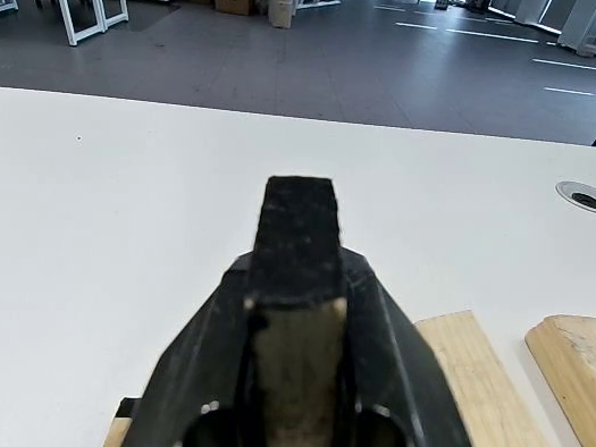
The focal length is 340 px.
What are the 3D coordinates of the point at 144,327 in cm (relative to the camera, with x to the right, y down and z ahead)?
(-8.2, 5.6, 18.5)

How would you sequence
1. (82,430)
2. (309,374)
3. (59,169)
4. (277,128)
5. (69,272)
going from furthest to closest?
(277,128) → (59,169) → (69,272) → (82,430) → (309,374)

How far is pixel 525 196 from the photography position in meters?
0.322

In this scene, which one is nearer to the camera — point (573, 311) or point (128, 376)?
point (128, 376)

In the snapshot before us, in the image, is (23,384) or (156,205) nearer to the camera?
(23,384)

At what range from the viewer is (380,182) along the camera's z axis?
31.5cm

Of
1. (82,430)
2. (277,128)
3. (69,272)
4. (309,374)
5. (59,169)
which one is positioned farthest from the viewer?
(277,128)

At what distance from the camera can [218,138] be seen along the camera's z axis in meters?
0.345

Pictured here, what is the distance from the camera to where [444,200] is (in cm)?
30.5

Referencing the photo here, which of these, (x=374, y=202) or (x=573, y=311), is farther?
(x=374, y=202)

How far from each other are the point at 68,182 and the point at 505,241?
0.344m

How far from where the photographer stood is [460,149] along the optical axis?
0.384 m

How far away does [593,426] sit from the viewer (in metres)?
0.149

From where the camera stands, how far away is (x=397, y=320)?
0.066 m

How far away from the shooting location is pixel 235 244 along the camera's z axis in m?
0.237

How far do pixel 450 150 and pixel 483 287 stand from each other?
0.200 metres

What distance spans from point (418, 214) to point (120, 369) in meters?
0.233

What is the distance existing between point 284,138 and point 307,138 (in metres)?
0.024

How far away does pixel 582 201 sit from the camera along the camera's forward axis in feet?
1.073

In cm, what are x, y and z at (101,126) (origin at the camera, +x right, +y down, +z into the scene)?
(-18.7, -9.2, 34.0)

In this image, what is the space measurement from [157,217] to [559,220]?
335mm

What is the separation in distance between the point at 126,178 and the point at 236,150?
0.099m

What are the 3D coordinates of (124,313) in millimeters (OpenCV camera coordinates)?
(-95, 50, 190)
